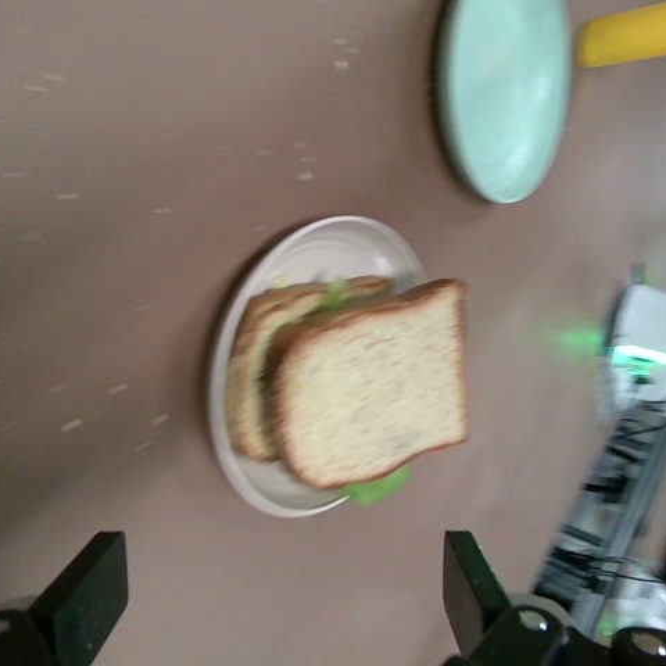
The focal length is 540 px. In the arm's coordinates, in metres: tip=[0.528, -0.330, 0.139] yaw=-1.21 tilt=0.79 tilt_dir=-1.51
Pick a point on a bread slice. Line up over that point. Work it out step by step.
Bread slice: pixel (366, 378)
Going straight down, the gripper lands at: (93, 404)
Gap right in the picture: about 0.143 m
Gap up in the picture: about -0.011 m, ignoring height (the point only appears above the landing spot because of the viewpoint)
Picture right, in the arm's axes = (cos(yaw), sin(yaw)) = (cos(-1.21), sin(-1.21)) = (0.353, -0.936)
Picture up, in the arm's axes = (-sin(yaw), cos(yaw)) = (0.936, 0.353)
Move = gap right * picture right + gap up * picture up = 0.143 * (0.353, -0.936) + (-0.011) * (0.936, 0.353) = (0.040, -0.138) m
Goal = tip + move = (0.528, -0.330) + (0.040, -0.138) = (0.568, -0.468) m
Length of the move = sqrt(0.040^2 + (-0.138)^2) = 0.144 m
Already lined up (within 0.02 m)? 0.144 >= 0.02, so no
